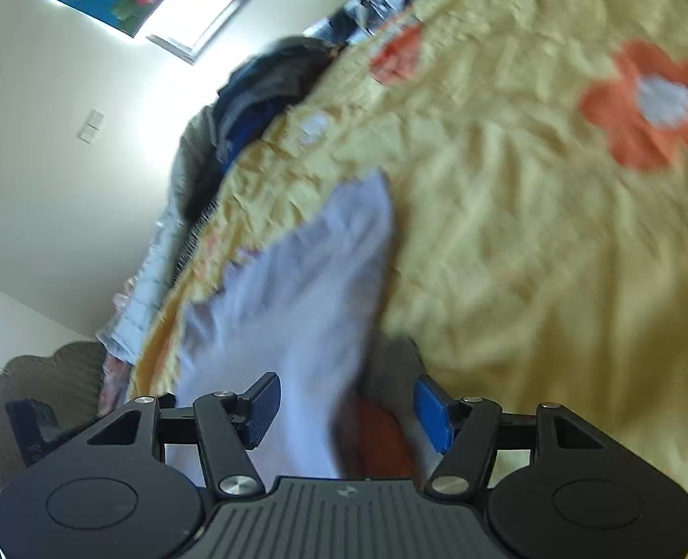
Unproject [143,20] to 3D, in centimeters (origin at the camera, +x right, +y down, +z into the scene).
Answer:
(-107.7, -142.1, 134.2)

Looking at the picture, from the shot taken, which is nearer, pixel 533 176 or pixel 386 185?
pixel 533 176

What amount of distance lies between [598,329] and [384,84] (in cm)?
31.2

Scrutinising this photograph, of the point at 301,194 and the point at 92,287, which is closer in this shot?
the point at 301,194

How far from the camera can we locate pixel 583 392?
97 mm

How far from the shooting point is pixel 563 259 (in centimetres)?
12.3

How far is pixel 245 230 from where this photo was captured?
1.388 ft

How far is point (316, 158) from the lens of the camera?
0.356 meters

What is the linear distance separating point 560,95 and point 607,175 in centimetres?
6.7

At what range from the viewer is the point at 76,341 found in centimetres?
172.8

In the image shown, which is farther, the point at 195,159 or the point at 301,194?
the point at 195,159

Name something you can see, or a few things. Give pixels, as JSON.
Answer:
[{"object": "window", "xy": [196, 10]}]

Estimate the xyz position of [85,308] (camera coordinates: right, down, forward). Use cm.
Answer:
(-160.0, 15.7, 181.7)

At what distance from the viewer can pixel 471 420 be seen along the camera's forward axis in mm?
78

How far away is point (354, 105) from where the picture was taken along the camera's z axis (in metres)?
0.354

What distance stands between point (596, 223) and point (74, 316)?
2475 millimetres

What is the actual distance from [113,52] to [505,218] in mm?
2165

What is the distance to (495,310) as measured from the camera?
0.139 meters
